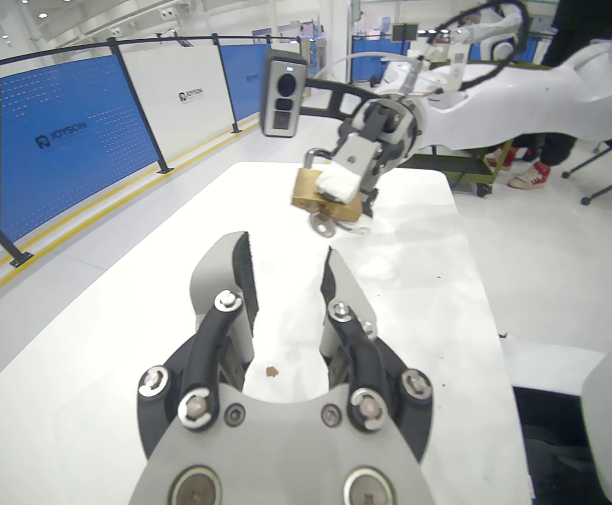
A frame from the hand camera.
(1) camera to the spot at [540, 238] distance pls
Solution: It's about 1253mm away.
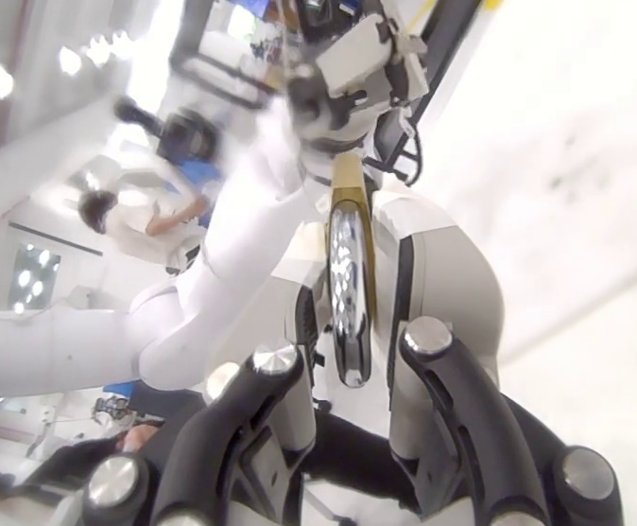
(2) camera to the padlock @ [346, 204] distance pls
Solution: It's about 118mm away.
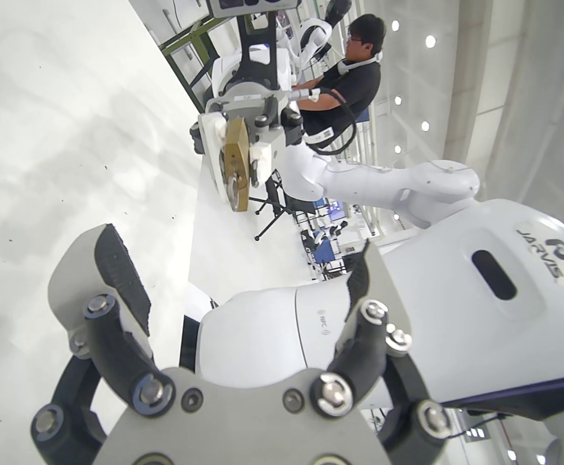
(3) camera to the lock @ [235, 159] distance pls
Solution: It's about 128mm away.
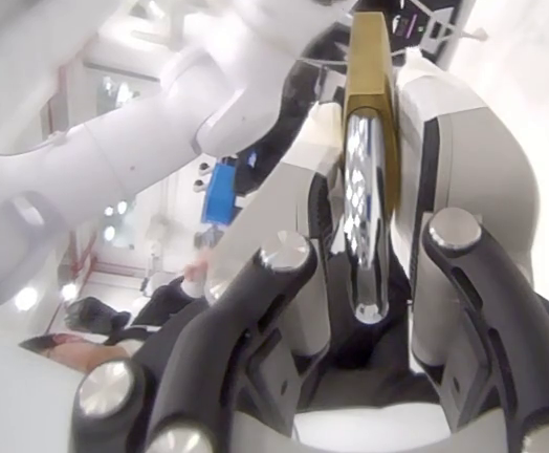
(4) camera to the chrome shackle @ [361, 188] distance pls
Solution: It's about 103mm away.
